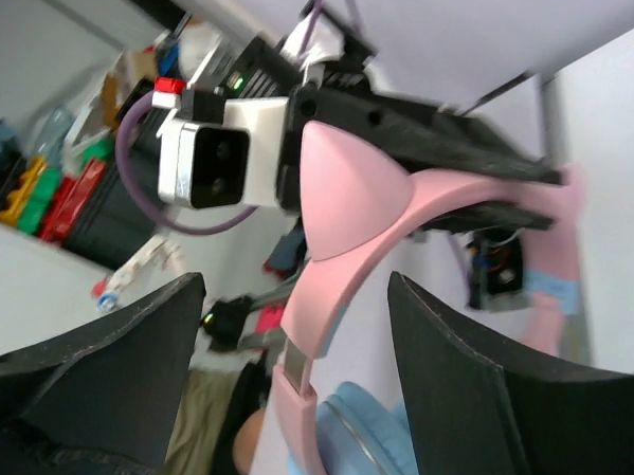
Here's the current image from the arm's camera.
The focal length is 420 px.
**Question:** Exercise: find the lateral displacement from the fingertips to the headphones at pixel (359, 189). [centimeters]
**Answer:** 2.3 cm right.

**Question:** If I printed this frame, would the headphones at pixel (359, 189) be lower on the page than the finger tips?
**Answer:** No.

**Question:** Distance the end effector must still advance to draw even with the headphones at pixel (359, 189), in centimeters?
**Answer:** 3.0 cm.

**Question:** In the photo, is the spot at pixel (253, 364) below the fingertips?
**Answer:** Yes.

